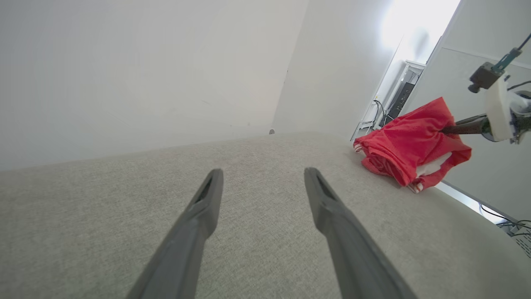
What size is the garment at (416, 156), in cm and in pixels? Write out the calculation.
Physical span ~ 13.9 cm
Endpoints: (397, 117), (431, 186)
Apparent span = sqrt((431 - 397)**2 + (186 - 117)**2) = 77 px
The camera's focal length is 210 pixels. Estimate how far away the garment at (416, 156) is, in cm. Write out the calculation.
Depth = focal length * physical span / apparent span = 210 * 13.9 / 77 = 37.9 cm
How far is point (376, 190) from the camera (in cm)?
30.1
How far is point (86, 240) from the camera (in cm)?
14.0
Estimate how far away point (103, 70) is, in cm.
32.0
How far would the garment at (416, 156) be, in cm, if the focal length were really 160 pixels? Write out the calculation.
Depth = focal length * physical span / apparent span = 160 * 13.9 / 77 = 28.9 cm
